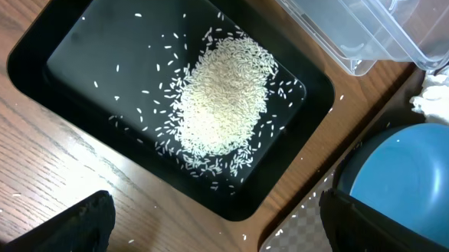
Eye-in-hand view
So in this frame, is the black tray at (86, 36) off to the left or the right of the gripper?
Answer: left
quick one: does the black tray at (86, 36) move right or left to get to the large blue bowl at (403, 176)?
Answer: right
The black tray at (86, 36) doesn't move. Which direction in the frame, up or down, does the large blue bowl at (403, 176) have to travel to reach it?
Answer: up
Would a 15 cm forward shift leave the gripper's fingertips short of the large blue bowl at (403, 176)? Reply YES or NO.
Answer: YES
